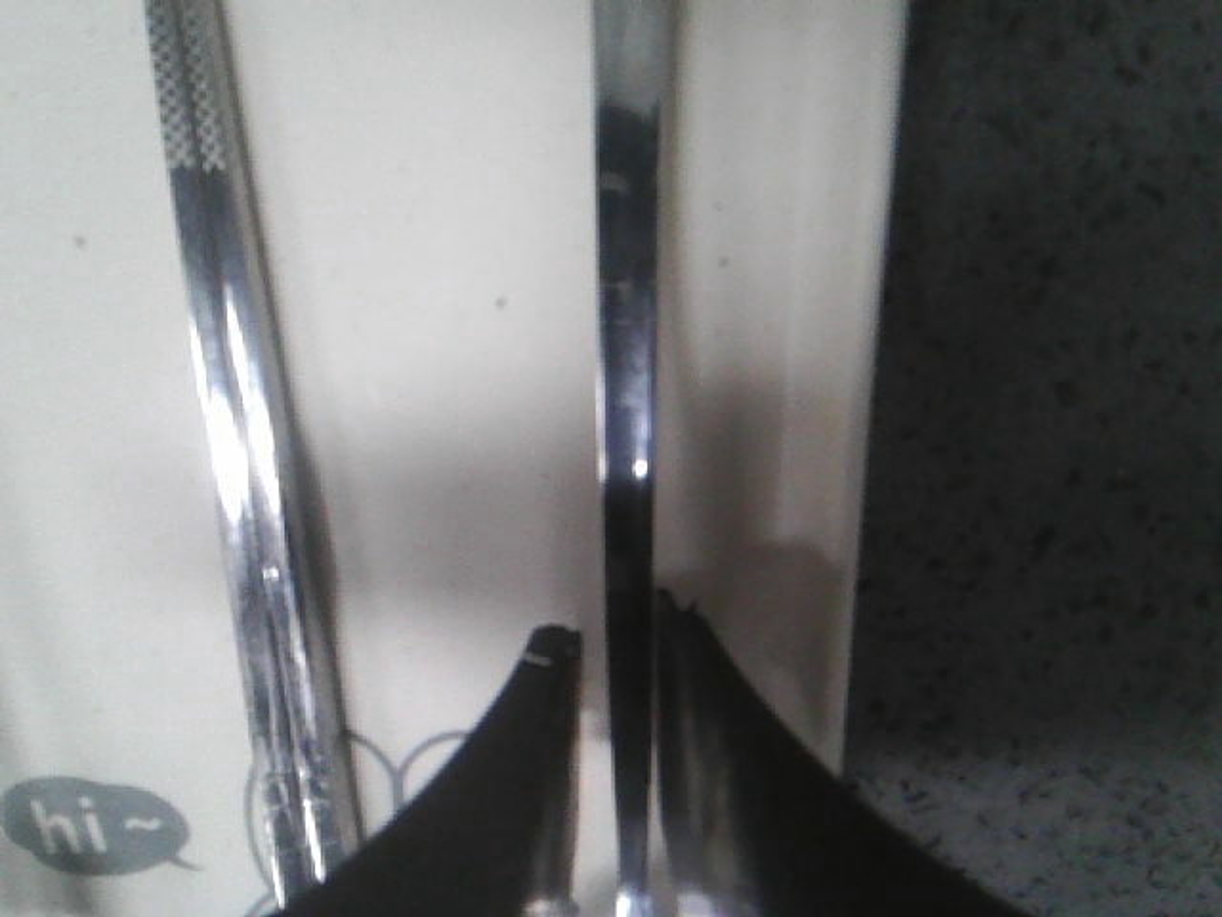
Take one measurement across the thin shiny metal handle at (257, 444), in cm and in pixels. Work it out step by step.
Actual size ≈ 1.1 cm
Opposite edges: (211, 452), (289, 440)
Apparent size = √((289 - 211)² + (452 - 440)²) = 79 px
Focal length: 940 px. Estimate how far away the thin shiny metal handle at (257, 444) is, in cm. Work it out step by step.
Depth = focal length × actual size / apparent size = 940 × 1.1 / 79 = 13.1 cm
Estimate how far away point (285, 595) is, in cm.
13.5
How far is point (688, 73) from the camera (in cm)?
11.1
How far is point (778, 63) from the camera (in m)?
0.110
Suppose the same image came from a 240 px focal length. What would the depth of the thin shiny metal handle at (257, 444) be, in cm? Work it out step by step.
Depth = focal length × actual size / apparent size = 240 × 1.1 / 79 = 3.3 cm
